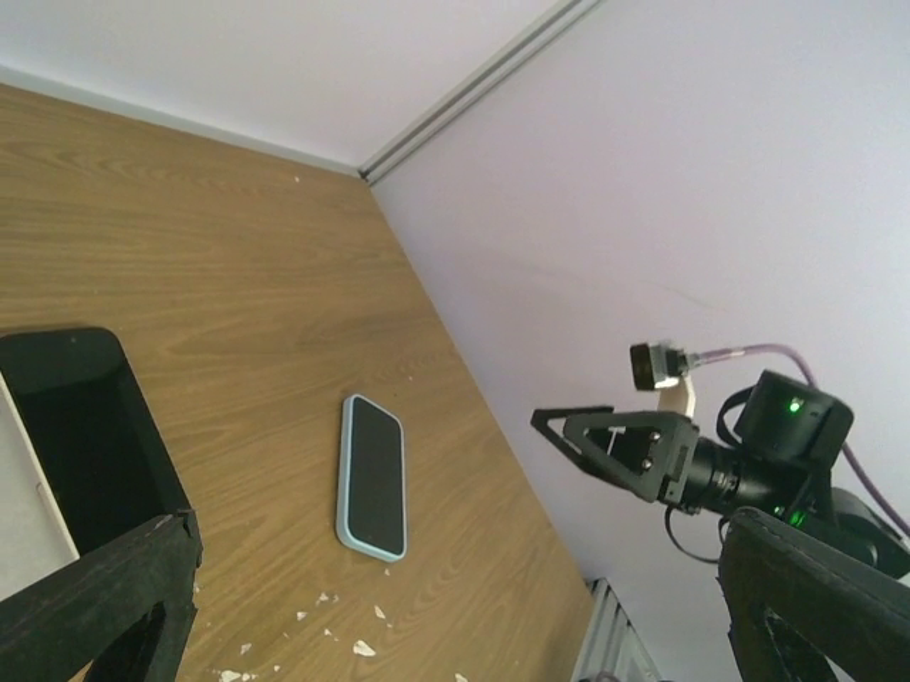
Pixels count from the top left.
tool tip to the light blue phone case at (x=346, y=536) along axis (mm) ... 267
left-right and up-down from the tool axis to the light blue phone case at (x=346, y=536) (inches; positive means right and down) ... -3.4, 10.2
